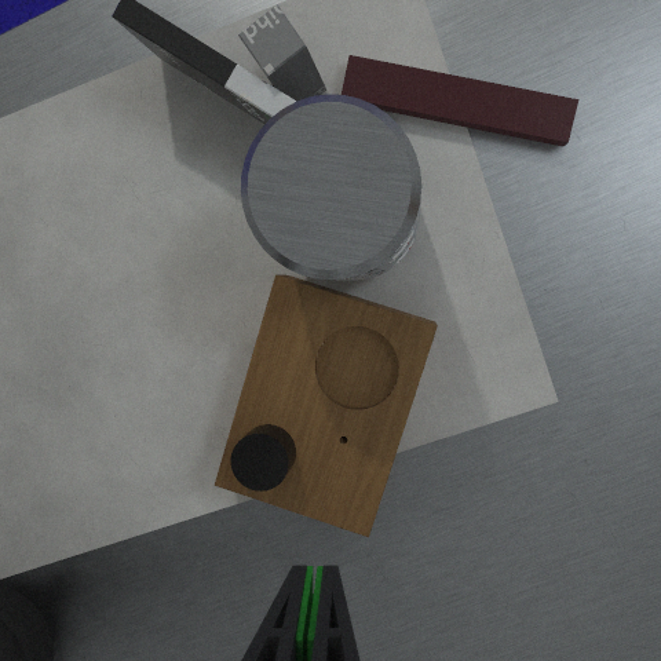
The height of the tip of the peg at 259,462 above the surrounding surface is 2 cm.
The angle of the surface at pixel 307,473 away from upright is 90°.
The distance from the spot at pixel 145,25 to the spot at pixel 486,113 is 18 cm.
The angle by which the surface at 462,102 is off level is 0°.
